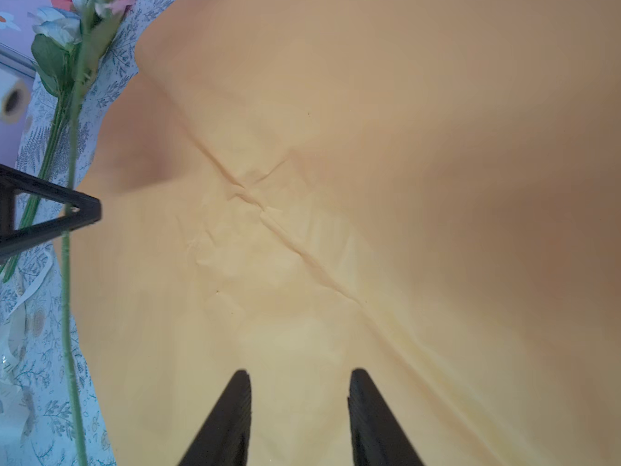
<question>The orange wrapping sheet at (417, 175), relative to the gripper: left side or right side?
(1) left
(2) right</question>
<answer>2</answer>
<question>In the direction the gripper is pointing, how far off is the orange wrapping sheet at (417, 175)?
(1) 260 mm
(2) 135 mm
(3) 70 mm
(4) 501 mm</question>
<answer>2</answer>
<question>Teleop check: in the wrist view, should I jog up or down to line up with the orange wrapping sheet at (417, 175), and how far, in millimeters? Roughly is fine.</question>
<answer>up 14 mm</answer>
